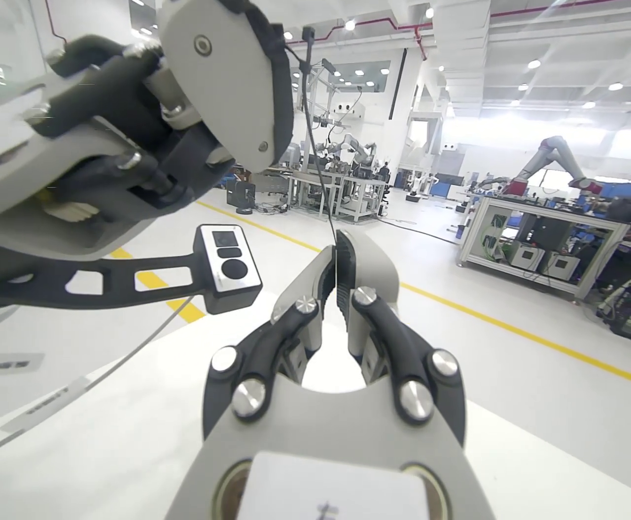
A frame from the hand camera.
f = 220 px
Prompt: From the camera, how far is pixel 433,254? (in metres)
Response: 3.14 m

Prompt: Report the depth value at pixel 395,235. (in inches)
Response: 148 in

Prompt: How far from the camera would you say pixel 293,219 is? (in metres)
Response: 3.73 m

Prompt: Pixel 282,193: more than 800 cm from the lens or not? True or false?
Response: false

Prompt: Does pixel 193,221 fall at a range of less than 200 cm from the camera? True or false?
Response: false

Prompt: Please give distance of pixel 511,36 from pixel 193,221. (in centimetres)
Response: 675 cm

